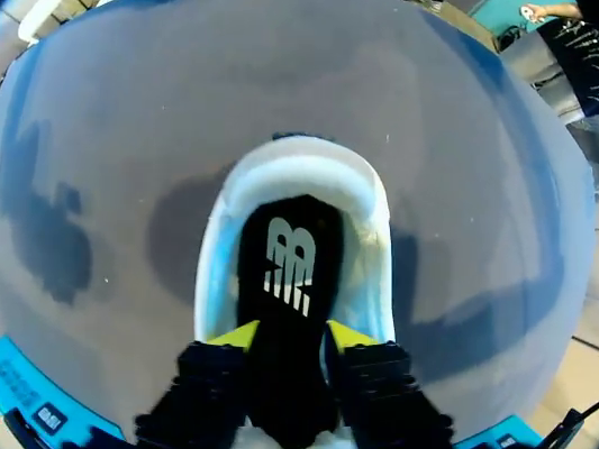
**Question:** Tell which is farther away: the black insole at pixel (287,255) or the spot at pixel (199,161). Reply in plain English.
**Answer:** Between the black insole at pixel (287,255) and the spot at pixel (199,161), the one lying at greater depth is the spot at pixel (199,161).

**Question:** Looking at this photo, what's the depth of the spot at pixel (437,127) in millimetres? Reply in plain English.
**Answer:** The estimated depth of the spot at pixel (437,127) from the camera is 186 millimetres.

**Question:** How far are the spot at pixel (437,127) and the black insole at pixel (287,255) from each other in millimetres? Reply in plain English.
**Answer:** The vector from the spot at pixel (437,127) to the black insole at pixel (287,255) has a length of 185 millimetres.

